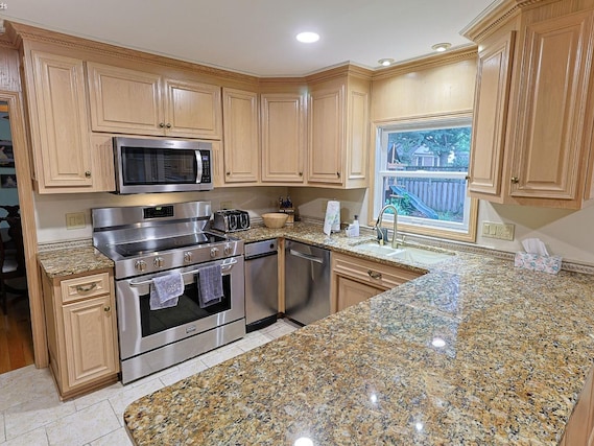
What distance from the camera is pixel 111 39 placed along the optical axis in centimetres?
233

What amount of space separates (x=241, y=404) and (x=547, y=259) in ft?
6.55

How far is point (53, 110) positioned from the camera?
2290 mm

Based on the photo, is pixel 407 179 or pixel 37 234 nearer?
pixel 37 234

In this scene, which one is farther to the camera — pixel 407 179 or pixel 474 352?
pixel 407 179

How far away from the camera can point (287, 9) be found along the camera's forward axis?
1872 millimetres

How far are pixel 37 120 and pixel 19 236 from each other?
171 cm

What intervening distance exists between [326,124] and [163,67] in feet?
4.55

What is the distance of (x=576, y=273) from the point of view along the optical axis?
2.03m

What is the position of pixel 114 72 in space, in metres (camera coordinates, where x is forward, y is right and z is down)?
(2.48, -1.28, -1.06)

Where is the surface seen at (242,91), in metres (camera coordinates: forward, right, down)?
(3.19, -0.49, -1.19)

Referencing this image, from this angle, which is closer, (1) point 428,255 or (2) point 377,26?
(2) point 377,26

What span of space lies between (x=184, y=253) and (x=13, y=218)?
6.69 ft

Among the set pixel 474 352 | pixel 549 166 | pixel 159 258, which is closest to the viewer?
pixel 474 352

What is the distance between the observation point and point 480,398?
0.92 m

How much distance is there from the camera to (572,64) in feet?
5.16

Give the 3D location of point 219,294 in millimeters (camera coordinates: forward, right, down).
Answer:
(2778, -608, 560)

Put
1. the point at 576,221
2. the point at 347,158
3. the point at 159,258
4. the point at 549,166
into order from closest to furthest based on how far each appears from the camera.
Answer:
the point at 549,166 → the point at 576,221 → the point at 159,258 → the point at 347,158

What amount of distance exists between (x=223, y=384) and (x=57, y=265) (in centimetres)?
182

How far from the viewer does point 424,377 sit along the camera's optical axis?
3.31 ft

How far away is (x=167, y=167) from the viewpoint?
2714 mm

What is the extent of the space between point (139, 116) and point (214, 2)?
1167 mm

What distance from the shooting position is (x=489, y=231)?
2423 mm
